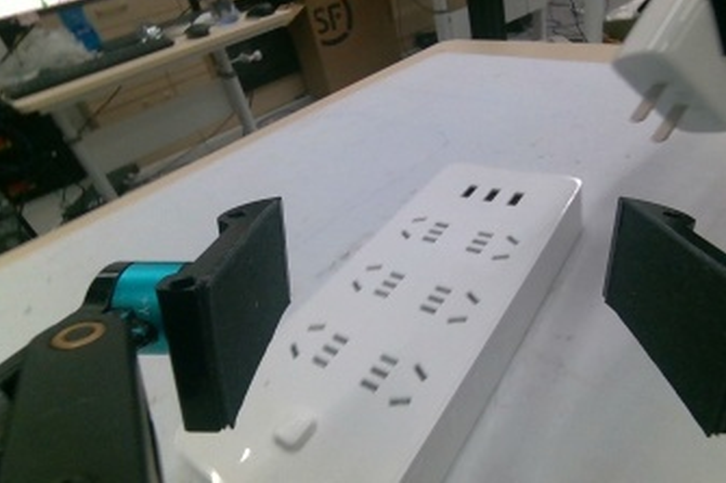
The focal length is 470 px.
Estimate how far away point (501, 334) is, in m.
0.189
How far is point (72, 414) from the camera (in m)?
0.050
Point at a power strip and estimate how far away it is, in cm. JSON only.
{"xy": [391, 354], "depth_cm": 18.2}
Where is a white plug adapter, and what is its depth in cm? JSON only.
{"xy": [694, 83], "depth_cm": 15.8}
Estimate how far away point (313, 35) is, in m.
2.418
